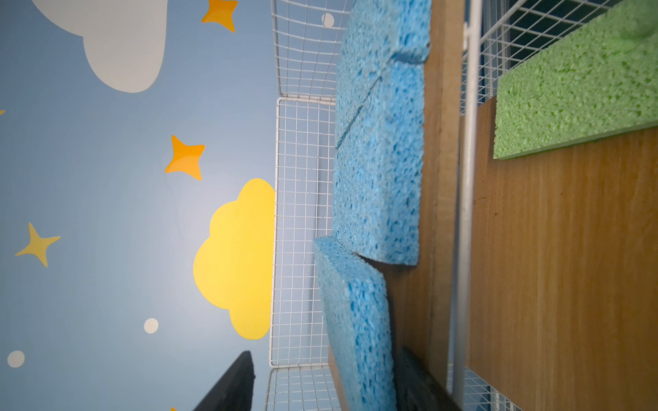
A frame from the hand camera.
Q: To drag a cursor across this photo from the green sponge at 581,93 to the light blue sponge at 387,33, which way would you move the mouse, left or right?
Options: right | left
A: left
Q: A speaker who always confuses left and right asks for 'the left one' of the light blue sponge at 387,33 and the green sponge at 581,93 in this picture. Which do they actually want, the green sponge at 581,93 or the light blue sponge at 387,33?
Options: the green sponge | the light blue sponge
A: the green sponge
